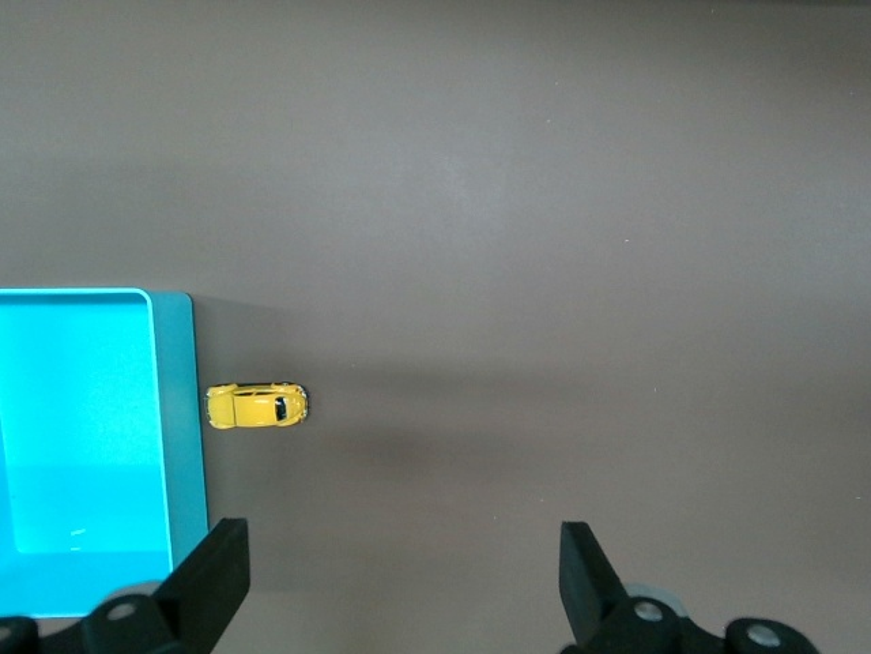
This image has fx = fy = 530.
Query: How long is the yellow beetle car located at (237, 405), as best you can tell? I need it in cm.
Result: 10.6 cm
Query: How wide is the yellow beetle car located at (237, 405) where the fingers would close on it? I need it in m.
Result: 0.044 m
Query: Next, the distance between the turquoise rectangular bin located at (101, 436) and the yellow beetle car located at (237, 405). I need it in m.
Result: 0.179 m
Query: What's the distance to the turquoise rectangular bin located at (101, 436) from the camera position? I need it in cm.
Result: 59.4 cm
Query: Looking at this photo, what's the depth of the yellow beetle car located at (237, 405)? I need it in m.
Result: 0.557 m
